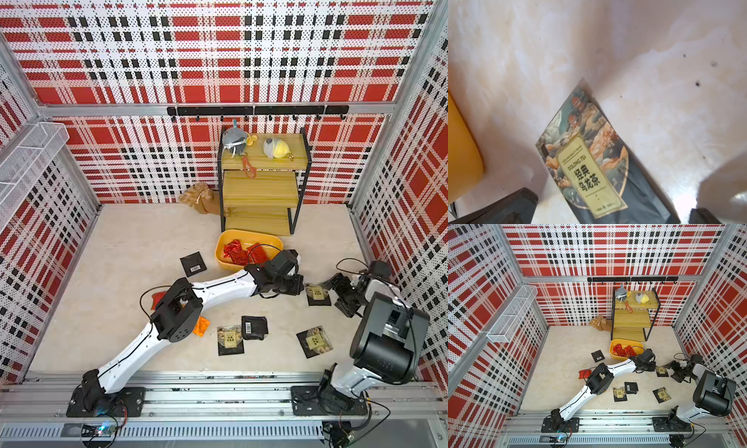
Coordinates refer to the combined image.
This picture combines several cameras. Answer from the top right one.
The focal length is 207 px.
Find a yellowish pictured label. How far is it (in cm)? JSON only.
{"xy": [593, 171], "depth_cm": 13.6}
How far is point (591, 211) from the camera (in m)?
0.152
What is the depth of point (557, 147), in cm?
15.3
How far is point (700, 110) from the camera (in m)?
0.086
